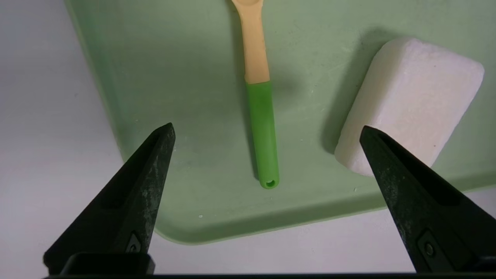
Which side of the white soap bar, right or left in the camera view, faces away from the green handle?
Right

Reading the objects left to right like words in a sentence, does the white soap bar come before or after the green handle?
After

